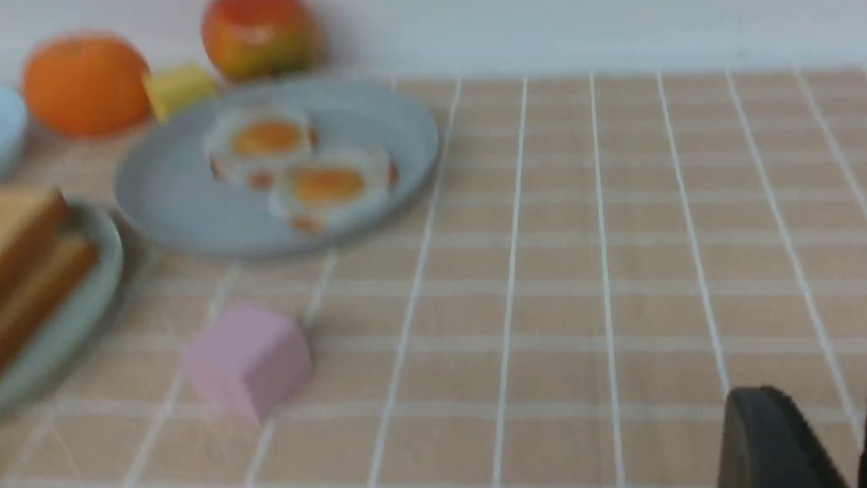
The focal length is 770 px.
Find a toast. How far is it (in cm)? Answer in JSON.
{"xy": [53, 277], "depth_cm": 37.6}
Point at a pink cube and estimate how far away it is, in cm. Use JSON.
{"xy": [248, 356], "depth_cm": 30.8}
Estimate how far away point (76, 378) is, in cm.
34.8
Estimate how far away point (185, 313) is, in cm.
37.9
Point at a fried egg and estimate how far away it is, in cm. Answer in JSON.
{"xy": [260, 140], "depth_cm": 48.8}
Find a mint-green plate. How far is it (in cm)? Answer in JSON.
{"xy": [48, 354], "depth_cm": 35.7}
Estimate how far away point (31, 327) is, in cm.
36.4
